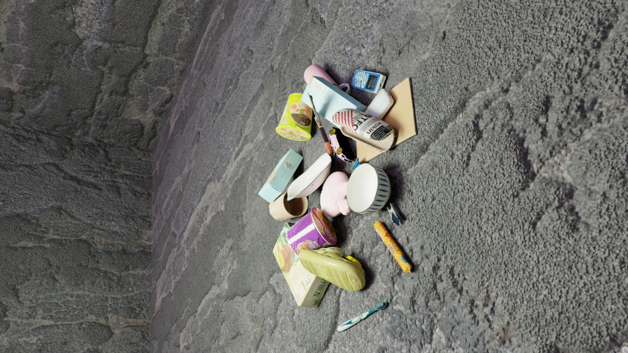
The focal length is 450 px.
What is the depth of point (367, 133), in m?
1.03
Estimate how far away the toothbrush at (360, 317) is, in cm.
103.0
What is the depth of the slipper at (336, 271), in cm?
108.4
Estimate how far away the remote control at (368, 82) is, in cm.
116.2
